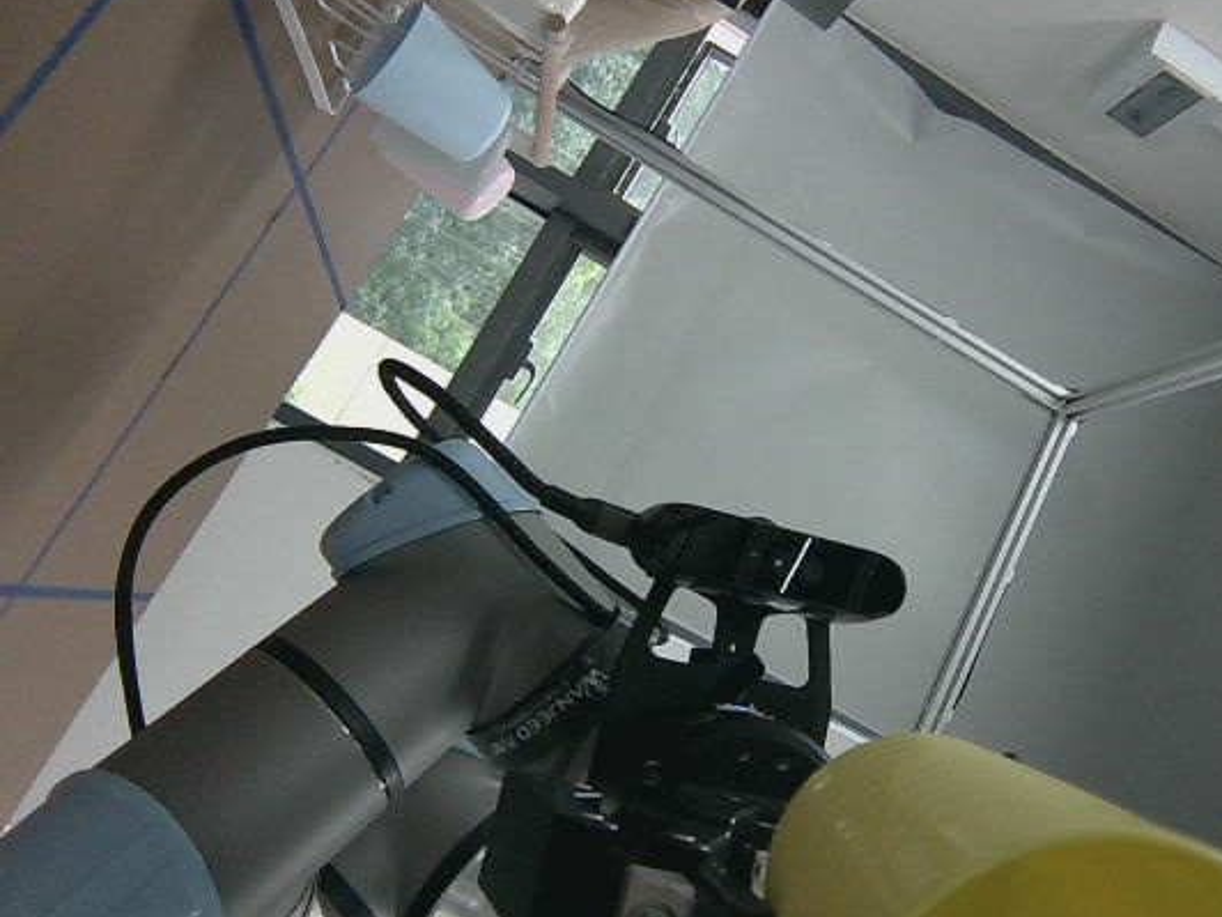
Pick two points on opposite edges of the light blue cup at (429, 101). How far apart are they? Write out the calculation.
Physical size: about 6.5 cm
Edges: (408, 130), (470, 50)
Apparent size = sqrt((470 - 408)^2 + (130 - 50)^2) = 101 px
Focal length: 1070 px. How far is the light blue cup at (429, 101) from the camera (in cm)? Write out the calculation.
Distance = focal length * physical size / apparent size = 1070 * 6.5 / 101 = 68.9 cm
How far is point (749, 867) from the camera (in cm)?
25.2
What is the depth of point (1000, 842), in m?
0.172
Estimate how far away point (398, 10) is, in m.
0.884
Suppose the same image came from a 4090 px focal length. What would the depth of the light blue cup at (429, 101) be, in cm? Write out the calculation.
Distance = focal length * physical size / apparent size = 4090 * 6.5 / 101 = 263.2 cm
